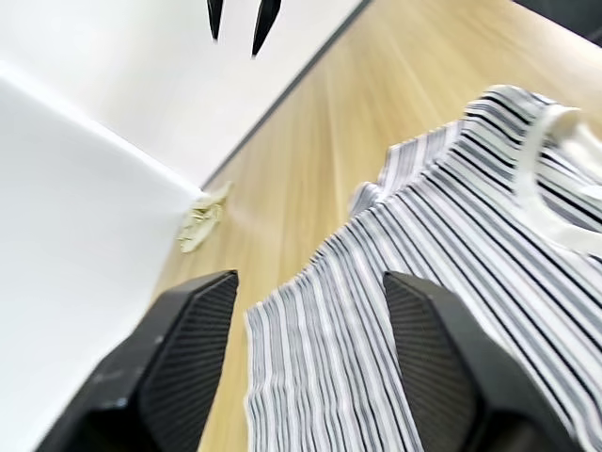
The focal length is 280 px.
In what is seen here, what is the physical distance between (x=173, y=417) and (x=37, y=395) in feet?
2.577

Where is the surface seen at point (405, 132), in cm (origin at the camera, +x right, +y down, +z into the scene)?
(13.1, -15.1, 37.5)

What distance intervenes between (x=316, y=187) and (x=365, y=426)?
0.339 metres

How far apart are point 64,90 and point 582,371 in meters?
1.196

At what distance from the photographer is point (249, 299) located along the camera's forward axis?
45.2 cm

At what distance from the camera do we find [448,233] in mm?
263

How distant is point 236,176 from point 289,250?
1.439ft

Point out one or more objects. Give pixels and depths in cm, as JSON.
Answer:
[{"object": "small pale scrap", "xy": [199, 221], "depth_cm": 81.0}]

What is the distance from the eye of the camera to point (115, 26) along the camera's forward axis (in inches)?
28.59

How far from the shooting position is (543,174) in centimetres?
22.1

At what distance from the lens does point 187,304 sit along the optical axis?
7.0cm

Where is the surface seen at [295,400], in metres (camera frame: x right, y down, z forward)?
(-0.011, 0.160, 0.297)

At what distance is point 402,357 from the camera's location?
87mm

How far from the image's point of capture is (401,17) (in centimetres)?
53.7

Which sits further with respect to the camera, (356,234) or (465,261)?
(356,234)

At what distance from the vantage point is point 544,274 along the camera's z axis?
199 mm

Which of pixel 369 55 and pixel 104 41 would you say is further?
pixel 104 41

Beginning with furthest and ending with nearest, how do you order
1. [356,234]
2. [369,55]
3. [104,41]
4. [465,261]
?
1. [104,41]
2. [369,55]
3. [356,234]
4. [465,261]
